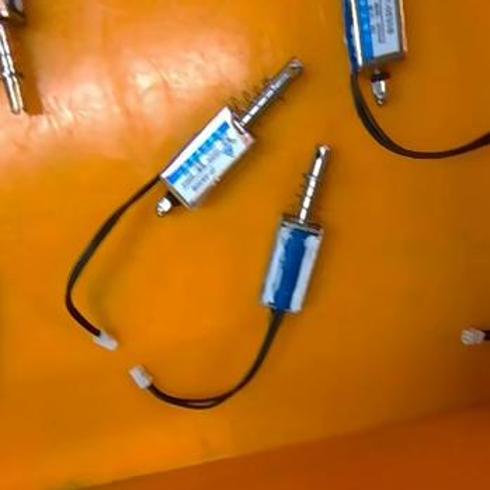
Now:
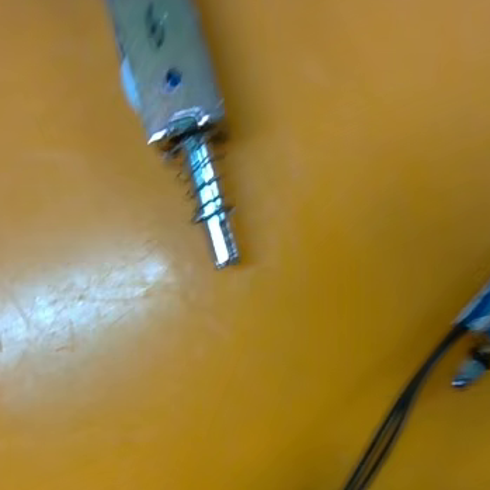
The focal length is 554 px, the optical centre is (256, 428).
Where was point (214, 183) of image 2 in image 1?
[8, 55]
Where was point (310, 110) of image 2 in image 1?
[79, 15]
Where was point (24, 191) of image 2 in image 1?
out of view
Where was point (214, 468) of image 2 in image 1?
[19, 246]
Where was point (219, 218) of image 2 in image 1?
[12, 79]
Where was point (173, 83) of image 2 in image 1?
out of view
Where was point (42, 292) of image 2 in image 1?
out of view
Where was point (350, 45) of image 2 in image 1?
out of view
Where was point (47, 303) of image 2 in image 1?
out of view
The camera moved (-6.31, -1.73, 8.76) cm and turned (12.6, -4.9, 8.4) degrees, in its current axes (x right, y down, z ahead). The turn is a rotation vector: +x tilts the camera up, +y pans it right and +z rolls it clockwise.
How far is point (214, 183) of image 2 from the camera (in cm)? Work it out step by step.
Same point in image 1: (8, 55)
Lens distortion: too large to triangulate
Depth ≈ 9.8 cm
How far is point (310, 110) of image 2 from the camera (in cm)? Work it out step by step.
Same point in image 1: (79, 15)
Lens distortion: too large to triangulate
Depth ≈ 10.3 cm
